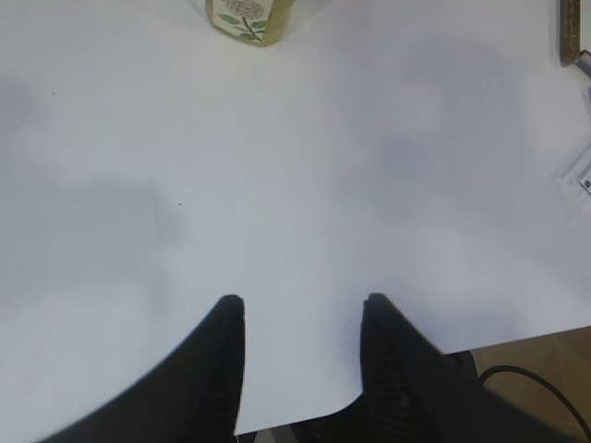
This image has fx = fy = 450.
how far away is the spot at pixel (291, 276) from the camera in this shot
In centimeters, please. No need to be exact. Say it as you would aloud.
thirty-three centimetres
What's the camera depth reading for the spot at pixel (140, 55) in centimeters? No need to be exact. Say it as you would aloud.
thirty-three centimetres
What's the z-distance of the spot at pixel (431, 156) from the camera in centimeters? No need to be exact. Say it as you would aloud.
thirty-seven centimetres
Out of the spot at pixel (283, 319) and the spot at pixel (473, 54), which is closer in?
the spot at pixel (283, 319)
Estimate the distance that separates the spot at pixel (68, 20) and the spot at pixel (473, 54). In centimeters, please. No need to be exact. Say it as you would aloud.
thirty-two centimetres
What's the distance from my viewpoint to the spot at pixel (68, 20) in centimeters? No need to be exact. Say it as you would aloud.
thirty-three centimetres
